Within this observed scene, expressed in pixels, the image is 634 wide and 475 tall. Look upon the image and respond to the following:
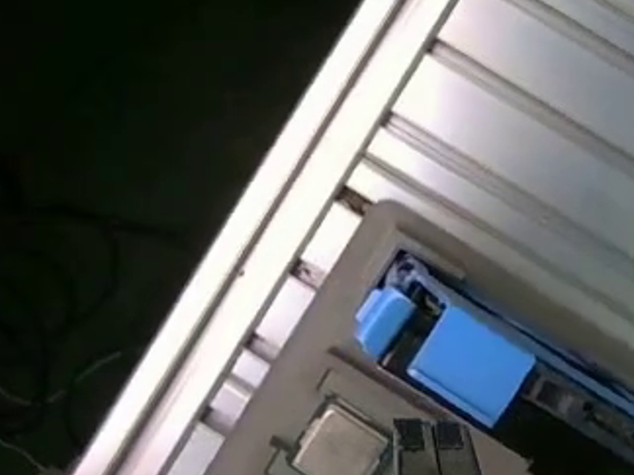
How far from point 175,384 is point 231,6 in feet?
3.003

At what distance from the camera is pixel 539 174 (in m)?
0.346

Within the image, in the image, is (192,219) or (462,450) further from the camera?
(192,219)

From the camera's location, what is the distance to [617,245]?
344 millimetres

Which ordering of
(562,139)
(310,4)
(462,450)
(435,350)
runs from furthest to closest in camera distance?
(310,4) > (562,139) > (435,350) > (462,450)

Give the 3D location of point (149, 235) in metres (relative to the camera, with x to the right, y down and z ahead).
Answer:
(-0.255, -0.005, 1.218)

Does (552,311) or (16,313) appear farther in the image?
(16,313)

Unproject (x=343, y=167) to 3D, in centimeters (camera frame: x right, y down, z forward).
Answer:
(1.2, -3.3, 35.4)

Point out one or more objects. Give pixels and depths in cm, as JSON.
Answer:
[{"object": "disk", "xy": [496, 370], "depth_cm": 19.5}]

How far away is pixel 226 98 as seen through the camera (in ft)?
3.904

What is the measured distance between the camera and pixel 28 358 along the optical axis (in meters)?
1.259

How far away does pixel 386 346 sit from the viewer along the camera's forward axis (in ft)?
0.643

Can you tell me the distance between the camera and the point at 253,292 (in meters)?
0.363

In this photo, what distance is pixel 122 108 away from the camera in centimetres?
120.6

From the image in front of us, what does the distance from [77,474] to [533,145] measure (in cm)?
25.8

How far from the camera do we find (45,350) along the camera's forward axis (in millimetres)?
1254

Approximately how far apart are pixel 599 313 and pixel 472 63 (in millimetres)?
128

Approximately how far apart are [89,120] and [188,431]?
3.058 feet
